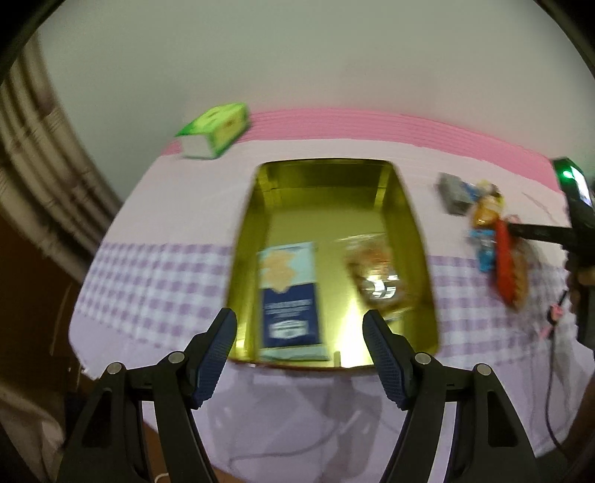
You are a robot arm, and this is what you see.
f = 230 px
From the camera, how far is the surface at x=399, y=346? The depth is 3.0 inches.
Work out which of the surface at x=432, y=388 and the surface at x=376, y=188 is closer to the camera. I'd say the surface at x=432, y=388.
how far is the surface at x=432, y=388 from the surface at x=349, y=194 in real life 10.8 inches
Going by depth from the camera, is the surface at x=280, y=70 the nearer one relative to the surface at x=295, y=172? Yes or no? no
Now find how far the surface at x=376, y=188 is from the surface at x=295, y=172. Just about 4.5 inches.
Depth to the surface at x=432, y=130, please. Estimated at 15.5 inches.
